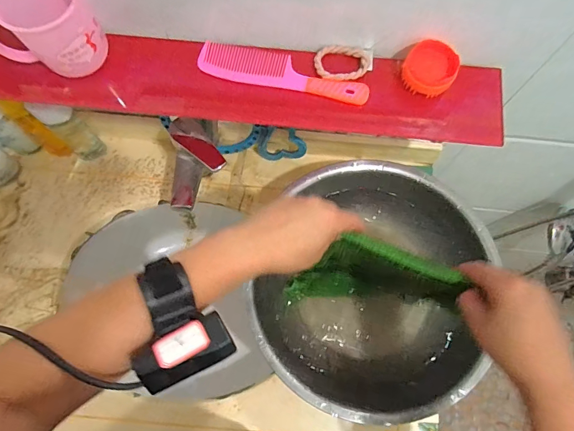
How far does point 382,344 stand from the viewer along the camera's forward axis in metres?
0.56

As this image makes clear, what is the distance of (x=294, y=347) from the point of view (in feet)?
1.82

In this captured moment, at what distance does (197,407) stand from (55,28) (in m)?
0.50

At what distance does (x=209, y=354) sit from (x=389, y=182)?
1.421 feet

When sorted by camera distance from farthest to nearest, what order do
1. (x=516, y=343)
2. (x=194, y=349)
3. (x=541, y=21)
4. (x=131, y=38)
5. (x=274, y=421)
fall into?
(x=274, y=421), (x=131, y=38), (x=541, y=21), (x=516, y=343), (x=194, y=349)

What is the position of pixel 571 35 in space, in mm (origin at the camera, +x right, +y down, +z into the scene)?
(310, -195, 429)

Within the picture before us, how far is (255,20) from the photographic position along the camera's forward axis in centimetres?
43.9

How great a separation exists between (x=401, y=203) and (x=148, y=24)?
17.10 inches

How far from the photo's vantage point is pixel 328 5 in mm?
419

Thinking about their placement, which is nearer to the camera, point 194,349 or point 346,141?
point 194,349

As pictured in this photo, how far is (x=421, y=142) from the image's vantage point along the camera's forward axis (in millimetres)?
643

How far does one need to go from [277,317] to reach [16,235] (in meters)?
0.45

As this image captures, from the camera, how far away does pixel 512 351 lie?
0.33 meters

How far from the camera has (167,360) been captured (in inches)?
10.61

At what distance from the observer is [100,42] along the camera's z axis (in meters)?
0.44

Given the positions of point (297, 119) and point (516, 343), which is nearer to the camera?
point (516, 343)

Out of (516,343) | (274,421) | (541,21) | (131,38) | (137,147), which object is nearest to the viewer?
(516,343)

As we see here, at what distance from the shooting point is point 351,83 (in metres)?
0.45

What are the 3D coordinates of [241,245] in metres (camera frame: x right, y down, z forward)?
(-0.039, 0.026, 0.332)

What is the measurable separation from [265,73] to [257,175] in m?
0.23

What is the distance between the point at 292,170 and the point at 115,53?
31.3cm

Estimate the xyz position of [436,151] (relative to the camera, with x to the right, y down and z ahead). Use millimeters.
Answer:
(250, -106, 649)

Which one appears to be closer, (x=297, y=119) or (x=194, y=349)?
(x=194, y=349)
